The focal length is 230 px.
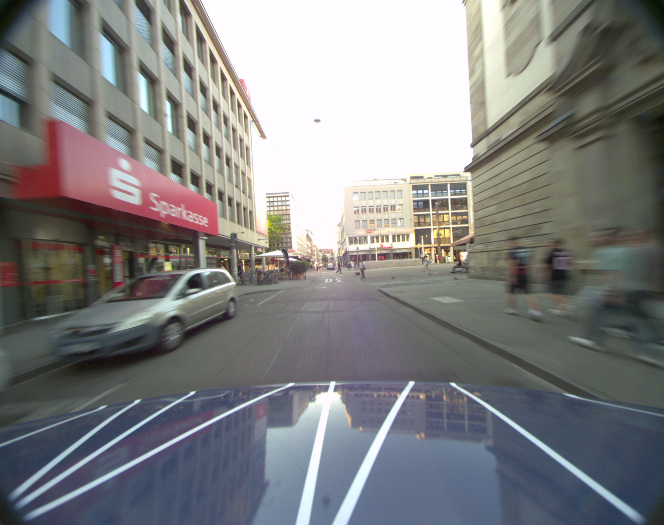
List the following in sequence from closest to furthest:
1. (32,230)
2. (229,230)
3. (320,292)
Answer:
(32,230) < (320,292) < (229,230)

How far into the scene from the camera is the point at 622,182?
517cm

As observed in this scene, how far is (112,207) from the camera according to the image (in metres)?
7.32

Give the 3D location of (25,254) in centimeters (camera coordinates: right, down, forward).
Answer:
(-941, -31, 712)

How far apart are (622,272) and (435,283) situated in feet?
37.7

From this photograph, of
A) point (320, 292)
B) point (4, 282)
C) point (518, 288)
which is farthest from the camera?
point (320, 292)

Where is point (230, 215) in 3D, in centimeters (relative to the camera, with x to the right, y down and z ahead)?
(-873, -420, 1989)

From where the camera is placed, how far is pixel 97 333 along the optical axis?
148 inches

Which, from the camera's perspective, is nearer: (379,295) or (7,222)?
(7,222)

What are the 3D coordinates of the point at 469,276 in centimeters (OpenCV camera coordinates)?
(797, 67, 1365)

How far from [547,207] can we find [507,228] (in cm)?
205

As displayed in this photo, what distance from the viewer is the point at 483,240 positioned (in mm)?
12719

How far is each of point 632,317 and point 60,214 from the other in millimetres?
12792

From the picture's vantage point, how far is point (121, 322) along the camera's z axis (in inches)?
157

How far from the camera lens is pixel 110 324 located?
3.92m

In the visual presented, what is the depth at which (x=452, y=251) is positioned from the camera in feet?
175

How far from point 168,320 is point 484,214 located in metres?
14.3

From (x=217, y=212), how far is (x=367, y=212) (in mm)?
40486

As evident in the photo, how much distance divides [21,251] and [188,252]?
43.5ft

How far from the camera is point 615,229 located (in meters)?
5.31

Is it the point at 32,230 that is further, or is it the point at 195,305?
the point at 32,230

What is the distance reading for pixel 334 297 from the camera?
11213 mm

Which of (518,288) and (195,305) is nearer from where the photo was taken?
(518,288)
